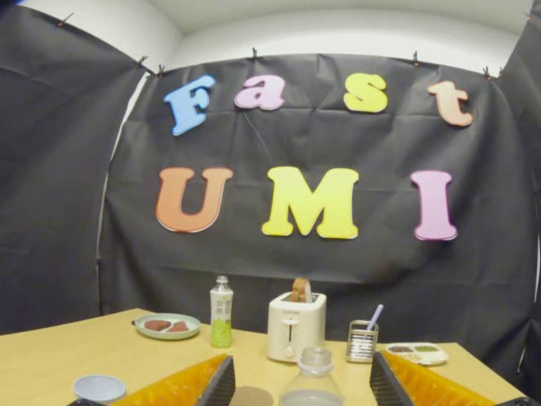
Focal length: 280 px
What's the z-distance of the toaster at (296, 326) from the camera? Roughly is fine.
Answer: 21 in
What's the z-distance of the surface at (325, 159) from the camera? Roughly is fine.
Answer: 38 in
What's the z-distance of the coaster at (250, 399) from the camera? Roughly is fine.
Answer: 13 in
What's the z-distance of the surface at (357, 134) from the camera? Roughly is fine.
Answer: 38 in
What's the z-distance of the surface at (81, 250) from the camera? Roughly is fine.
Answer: 38 in
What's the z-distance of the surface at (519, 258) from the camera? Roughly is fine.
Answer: 25 in
